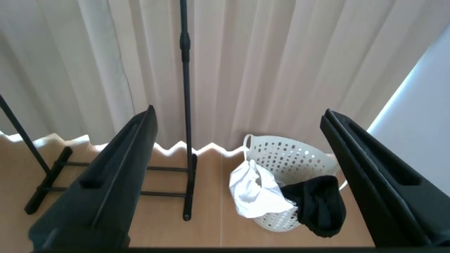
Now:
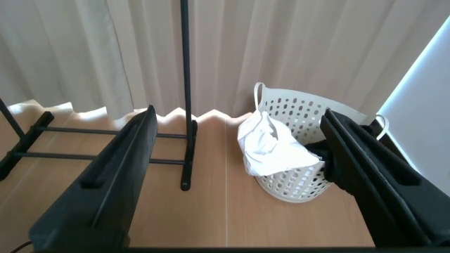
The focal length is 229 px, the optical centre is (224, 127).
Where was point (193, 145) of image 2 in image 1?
[193, 179]
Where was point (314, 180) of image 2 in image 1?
[291, 218]
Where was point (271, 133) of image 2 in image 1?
[256, 180]
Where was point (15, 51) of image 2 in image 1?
[43, 101]
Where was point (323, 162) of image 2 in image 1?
[296, 207]
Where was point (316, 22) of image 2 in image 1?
[297, 81]
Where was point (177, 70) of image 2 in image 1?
[180, 114]
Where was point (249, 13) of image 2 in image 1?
[240, 74]
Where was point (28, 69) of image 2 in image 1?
[52, 114]
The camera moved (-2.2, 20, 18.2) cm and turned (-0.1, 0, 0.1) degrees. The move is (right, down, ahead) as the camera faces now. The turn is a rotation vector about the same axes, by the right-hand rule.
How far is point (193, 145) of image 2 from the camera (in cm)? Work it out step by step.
In image 1: (193, 179)
Lens distortion: small
Without the rotation = (193, 179) rotated by (0.1, 0, -0.1) degrees = (193, 179)
Disparity in y = 179 - 145 = 34 px
Pixels from centre = 179 - 127 = 52 px
Depth = (focal length * move down - pixels from centre * move ahead) / disparity = (229 * 20 - 52 * 18.2) / 34 = (4580 - 946.4) / 34 = 3633.6 / 34 = 106.9 cm
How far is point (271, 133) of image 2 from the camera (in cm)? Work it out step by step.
In image 1: (256, 180)
Lens distortion: small
Without the rotation = (256, 180) rotated by (0.1, 0, -0.1) degrees = (256, 180)
Disparity in y = 180 - 133 = 47 px
Pixels from centre = 180 - 127 = 53 px
Depth = (focal length * move down - pixels from centre * move ahead) / disparity = (229 * 20 - 53 * 18.2) / 47 = (4580 - 964.6) / 47 = 3615.4 / 47 = 76.9 cm
